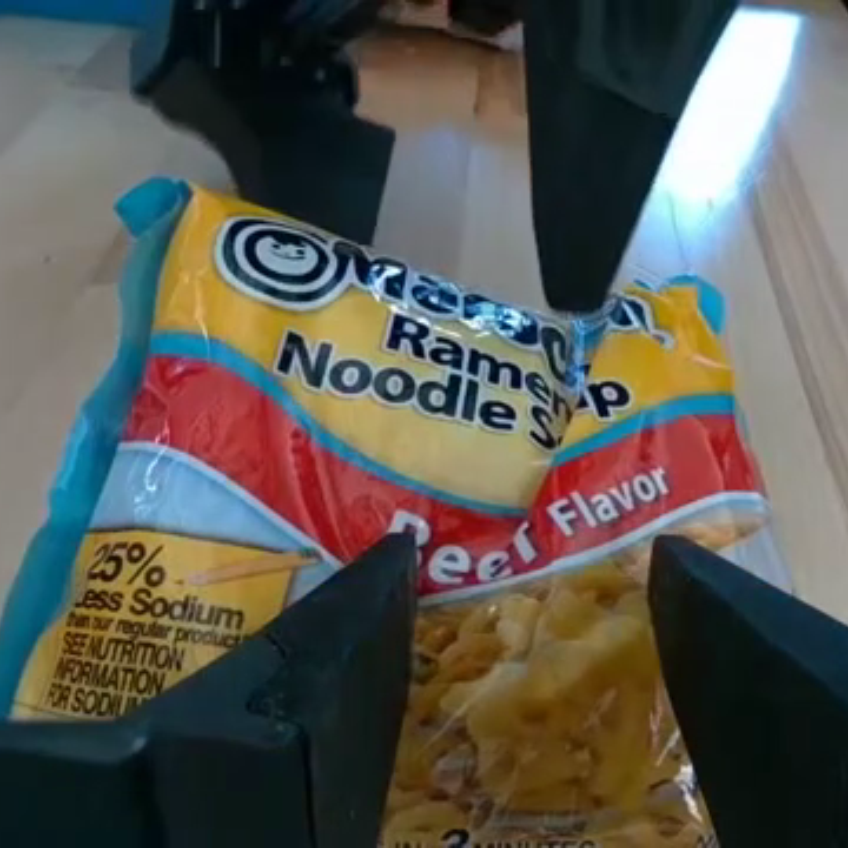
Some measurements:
to reach the packet at (340, 403) the gripper should move how much each direction in its frame
[A] left: 3 centimeters, up: 2 centimeters and forward: 2 centimeters [B] right: 3 centimeters, up: 2 centimeters and forward: 2 centimeters
[A]
